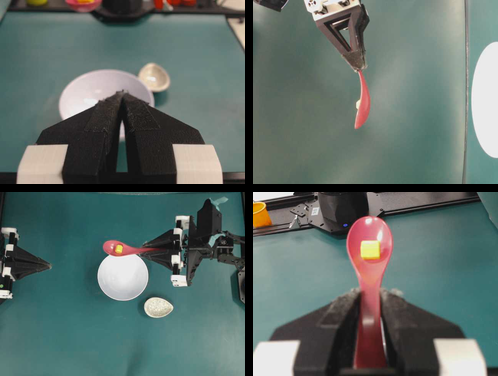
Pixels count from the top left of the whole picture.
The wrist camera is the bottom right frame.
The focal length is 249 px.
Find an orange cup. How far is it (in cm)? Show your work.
Position in the image: (260, 213)
Endpoints: (262, 202), (262, 226)
Size in the image = 226 − 202 = 24 px
Physical size ≈ 6.4 cm
Distance = focal length × physical size ÷ size in the image = 249 × 6.4 ÷ 24 = 66.4 cm
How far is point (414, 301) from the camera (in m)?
0.470
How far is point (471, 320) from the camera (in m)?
0.430
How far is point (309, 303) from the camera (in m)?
0.488
